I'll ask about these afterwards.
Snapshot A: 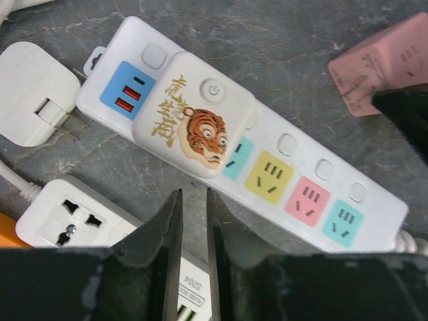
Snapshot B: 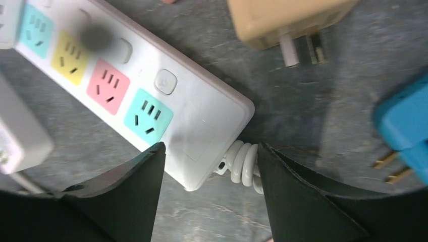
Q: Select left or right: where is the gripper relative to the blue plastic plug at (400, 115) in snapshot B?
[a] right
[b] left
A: [b] left
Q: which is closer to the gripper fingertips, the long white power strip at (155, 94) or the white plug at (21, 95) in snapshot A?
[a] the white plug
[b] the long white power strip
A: [b] the long white power strip
